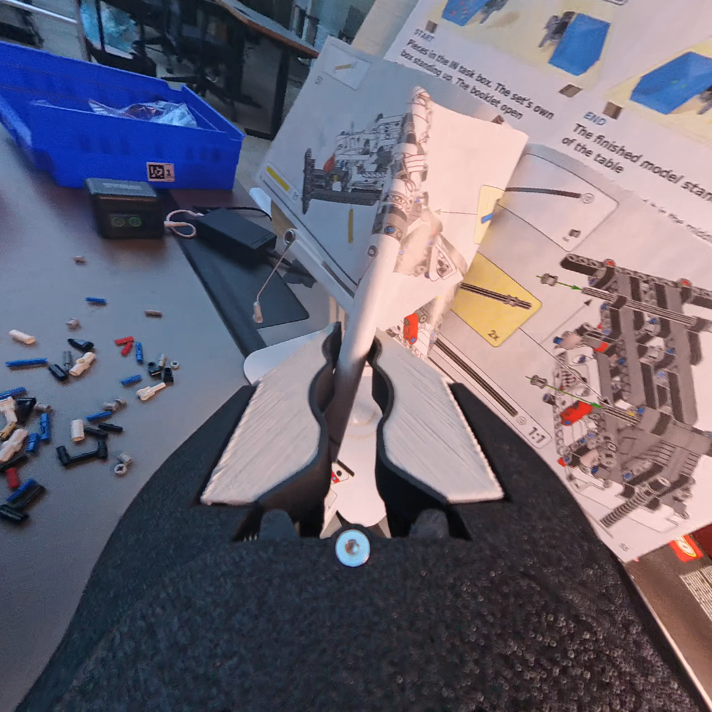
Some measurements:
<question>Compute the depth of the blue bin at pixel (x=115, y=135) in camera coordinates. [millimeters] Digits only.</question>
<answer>419</answer>
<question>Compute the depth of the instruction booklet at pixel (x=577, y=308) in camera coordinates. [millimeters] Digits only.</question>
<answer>154</answer>
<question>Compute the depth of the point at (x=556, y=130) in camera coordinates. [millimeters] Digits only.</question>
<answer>164</answer>
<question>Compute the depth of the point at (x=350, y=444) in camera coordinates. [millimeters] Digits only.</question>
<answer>320</answer>
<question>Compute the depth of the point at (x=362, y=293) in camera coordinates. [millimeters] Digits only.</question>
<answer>115</answer>
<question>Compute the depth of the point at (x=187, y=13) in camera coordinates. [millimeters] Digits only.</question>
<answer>2464</answer>
